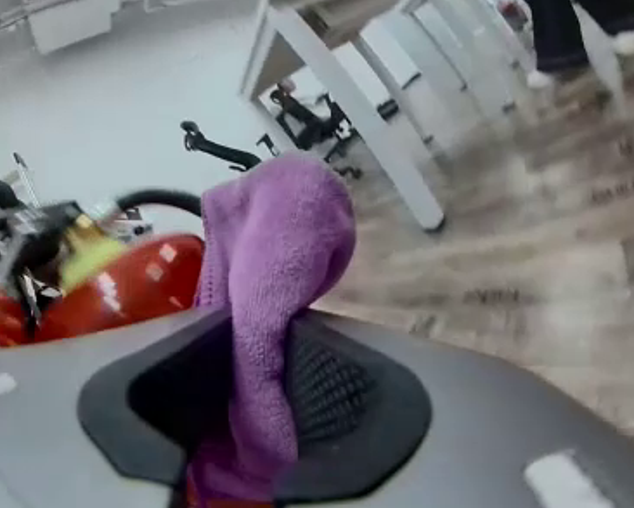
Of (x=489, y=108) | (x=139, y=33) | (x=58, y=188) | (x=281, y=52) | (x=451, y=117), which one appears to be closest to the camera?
(x=281, y=52)

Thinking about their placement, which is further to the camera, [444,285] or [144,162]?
[144,162]

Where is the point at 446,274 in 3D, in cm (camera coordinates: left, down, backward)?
(-27.0, 5.1, -55.4)

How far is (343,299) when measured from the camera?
28.66 inches

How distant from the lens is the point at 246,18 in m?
2.675

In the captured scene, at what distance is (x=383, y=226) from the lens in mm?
907

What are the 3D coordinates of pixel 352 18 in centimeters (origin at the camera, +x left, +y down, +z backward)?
(-14.6, -70.1, -59.9)

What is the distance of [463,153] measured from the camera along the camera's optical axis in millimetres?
890

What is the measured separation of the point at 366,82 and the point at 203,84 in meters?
2.781

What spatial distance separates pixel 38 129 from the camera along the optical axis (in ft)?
4.560

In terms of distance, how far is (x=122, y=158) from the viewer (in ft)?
6.177

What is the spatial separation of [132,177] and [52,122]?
1034 millimetres

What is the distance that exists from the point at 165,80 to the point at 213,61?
70.5 centimetres

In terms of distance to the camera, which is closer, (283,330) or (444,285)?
(283,330)

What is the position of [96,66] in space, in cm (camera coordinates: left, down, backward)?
(228.1, -183.7, -161.7)

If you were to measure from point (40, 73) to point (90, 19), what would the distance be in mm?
809

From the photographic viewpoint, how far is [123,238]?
1.044ft

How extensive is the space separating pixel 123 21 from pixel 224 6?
1547mm

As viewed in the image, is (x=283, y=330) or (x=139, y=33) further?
(x=139, y=33)

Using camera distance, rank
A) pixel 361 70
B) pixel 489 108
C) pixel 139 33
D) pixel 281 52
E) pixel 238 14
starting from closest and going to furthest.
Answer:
pixel 281 52
pixel 489 108
pixel 139 33
pixel 238 14
pixel 361 70

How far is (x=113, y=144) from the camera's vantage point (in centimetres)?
182.7

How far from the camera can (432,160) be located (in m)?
1.059

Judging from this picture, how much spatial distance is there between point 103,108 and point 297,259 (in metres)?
2.956
